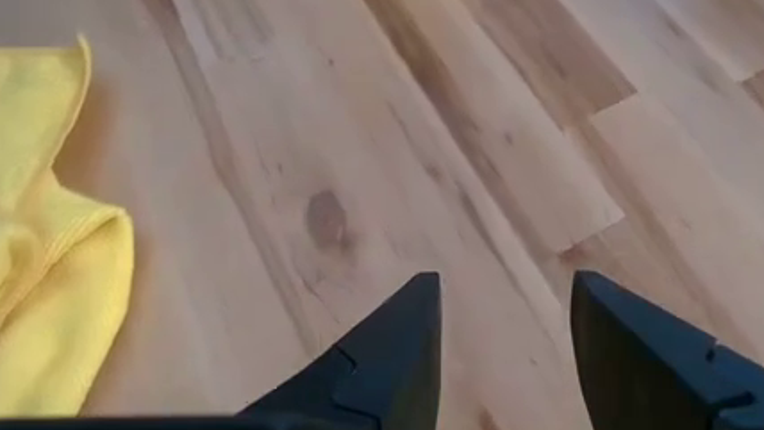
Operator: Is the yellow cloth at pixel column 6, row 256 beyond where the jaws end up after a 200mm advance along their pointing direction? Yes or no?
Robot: No.
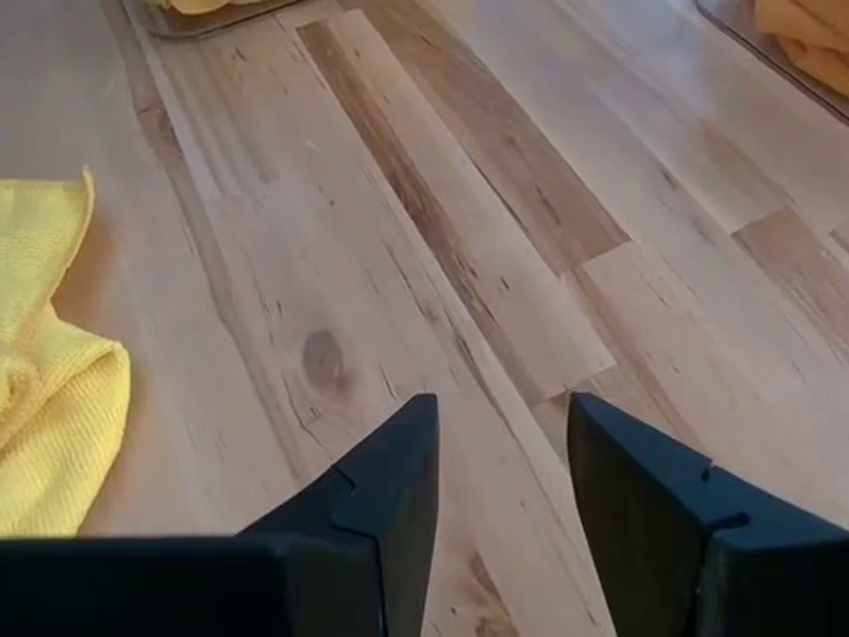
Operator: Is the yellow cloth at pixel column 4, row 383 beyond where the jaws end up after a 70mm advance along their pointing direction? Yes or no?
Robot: Yes.
